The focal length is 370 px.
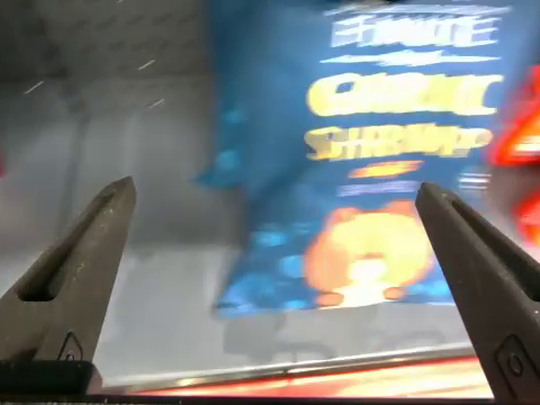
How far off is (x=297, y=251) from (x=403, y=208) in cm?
7.6

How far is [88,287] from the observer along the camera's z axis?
86mm

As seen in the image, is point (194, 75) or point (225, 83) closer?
point (225, 83)

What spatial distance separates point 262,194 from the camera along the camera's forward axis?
0.254 metres

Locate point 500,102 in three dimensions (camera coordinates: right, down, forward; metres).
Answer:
(0.135, -0.059, 0.221)

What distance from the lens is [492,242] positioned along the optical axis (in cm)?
9.6

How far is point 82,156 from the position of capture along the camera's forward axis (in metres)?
0.409

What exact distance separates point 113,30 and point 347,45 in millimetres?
251

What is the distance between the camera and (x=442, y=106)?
0.703 ft

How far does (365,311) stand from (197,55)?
294 mm

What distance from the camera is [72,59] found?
354mm

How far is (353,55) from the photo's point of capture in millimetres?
192

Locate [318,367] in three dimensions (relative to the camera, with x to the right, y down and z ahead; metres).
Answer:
(0.040, 0.134, 0.301)

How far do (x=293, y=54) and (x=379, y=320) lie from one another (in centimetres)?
23.9

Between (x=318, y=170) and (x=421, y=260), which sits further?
(x=421, y=260)

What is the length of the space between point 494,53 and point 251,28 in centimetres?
13.4

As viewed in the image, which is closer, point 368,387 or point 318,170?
point 318,170

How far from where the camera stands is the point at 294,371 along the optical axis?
0.978ft

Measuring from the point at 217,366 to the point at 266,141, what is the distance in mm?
187

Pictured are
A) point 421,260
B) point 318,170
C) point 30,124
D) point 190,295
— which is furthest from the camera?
point 30,124

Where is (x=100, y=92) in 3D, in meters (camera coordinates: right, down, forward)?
(-0.184, -0.120, 0.391)

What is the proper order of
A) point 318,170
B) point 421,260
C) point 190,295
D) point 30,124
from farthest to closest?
1. point 30,124
2. point 190,295
3. point 421,260
4. point 318,170

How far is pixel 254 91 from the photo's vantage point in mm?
213
